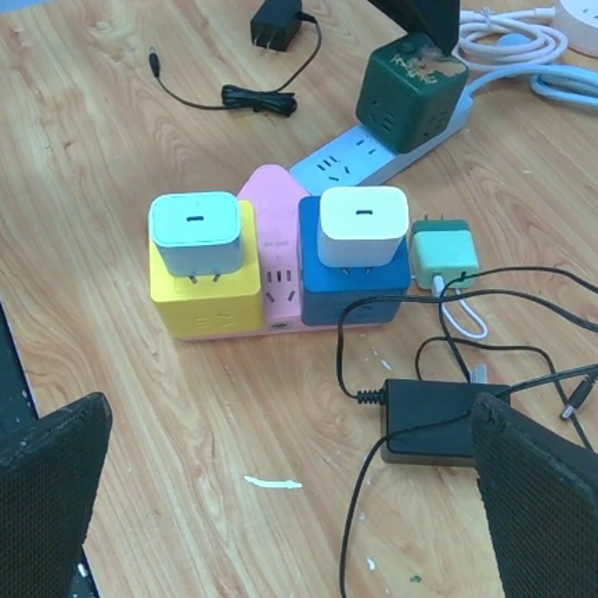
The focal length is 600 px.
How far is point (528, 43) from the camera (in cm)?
51.4
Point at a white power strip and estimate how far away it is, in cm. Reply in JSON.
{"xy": [353, 162], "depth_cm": 45.1}
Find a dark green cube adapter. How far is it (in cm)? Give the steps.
Location: (414, 79)
Edges: (374, 136), (439, 48)
Size in the image = sqrt((439 - 374)^2 + (136 - 48)^2) = 109 px
Real size ≈ 7.5 cm
Distance = focal length * real size / size in the image = 600 * 7.5 / 109 = 41.3 cm
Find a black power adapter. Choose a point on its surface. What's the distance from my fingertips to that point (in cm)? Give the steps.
Where the fingertips would meet: pixel (289, 406), depth ≈ 14.9 cm
Black power adapter: pixel (422, 402), depth ≈ 34.1 cm
Ahead = object depth - fingertip depth = 34.1 - 14.9 = 19.2 cm
Right of the fingertips ≈ 6.9 cm
Down from the fingertips ≈ 2.3 cm
Total distance = sqrt(ahead^2 + right^2 + down^2) = sqrt(19.2^2 + 6.9^2 + 2.3^2) = 20.5 cm
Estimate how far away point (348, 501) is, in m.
0.35
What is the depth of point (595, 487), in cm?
8.6
